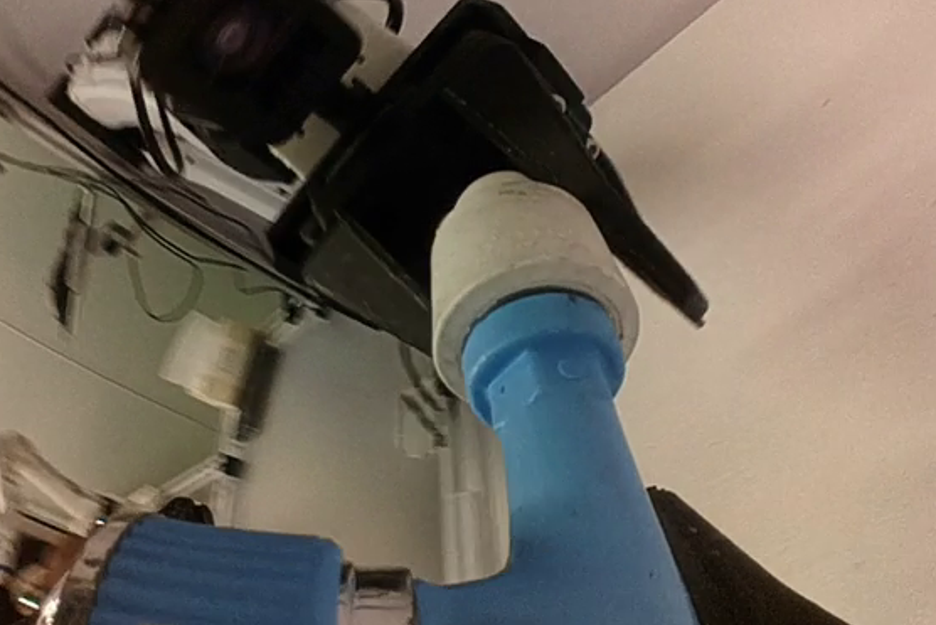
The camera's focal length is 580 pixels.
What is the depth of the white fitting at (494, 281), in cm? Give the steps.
Physical size ≈ 3.3 cm
Edge pixels: (433, 298), (607, 252)
Apparent size = √((607 − 433)² + (298 − 252)²) = 180 px
Distance from the camera = focal length × physical size ÷ apparent size = 580 × 3.3 ÷ 180 = 10.6 cm
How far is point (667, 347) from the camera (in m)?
0.389
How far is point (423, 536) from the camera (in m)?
0.462
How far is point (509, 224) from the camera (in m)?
0.110
